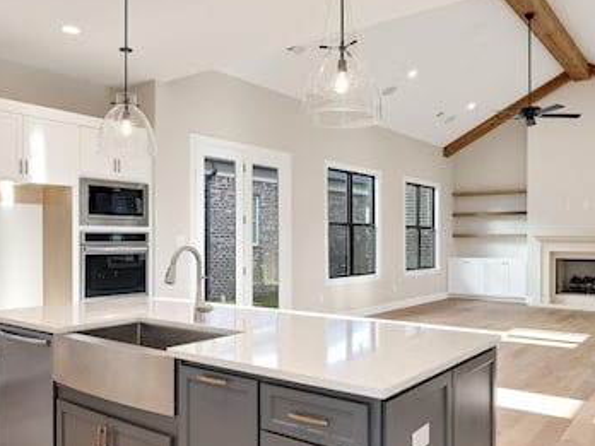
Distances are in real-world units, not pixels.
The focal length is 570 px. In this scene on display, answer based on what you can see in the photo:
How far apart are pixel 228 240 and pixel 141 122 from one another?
3187mm

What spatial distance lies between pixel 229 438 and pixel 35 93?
14.8ft

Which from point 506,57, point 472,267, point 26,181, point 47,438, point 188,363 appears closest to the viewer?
point 188,363

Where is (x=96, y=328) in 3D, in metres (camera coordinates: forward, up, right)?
(2.78, -0.51, -0.97)

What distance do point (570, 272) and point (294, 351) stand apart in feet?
30.1

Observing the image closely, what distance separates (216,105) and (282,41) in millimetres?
1709

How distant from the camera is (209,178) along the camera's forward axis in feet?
20.7

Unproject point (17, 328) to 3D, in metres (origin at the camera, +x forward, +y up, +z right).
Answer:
(2.90, -0.53, -1.40)

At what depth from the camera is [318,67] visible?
102 inches

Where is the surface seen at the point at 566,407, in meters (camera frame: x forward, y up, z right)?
(4.03, -1.35, 1.97)

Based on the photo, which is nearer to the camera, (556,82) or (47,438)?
(47,438)

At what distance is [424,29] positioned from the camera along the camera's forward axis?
675cm

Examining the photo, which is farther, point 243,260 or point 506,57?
point 506,57

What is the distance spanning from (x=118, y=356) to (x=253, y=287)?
4.55 meters

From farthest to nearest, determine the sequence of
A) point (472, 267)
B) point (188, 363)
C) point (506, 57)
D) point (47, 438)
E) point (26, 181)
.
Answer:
point (472, 267) → point (506, 57) → point (26, 181) → point (47, 438) → point (188, 363)

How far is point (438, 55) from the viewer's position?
750 centimetres

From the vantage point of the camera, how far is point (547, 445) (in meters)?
3.33

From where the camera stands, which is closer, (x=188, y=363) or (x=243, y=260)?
(x=188, y=363)

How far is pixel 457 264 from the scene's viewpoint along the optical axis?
11.1 meters

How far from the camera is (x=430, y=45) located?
281 inches

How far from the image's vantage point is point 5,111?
4625mm

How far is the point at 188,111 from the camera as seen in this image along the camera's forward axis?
19.9 ft

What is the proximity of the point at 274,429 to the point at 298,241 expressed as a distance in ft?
18.6
